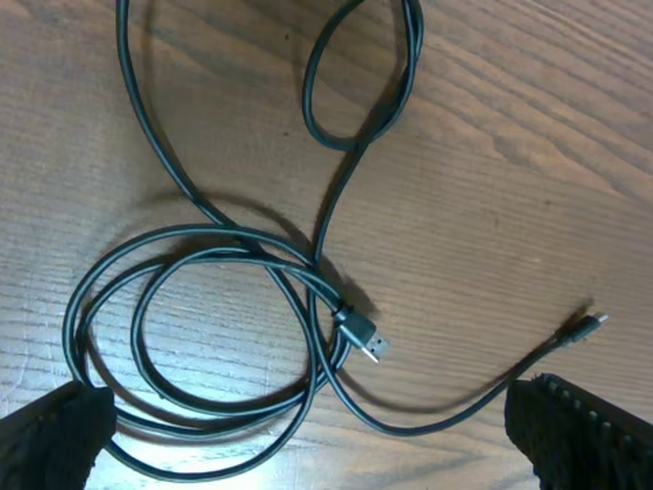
Input: Range to the small plug at (358, 328)?
Output: 23.1 centimetres
Input: Should you shift left or right to be lined up with the small plug at (358, 328)?
Output: Right
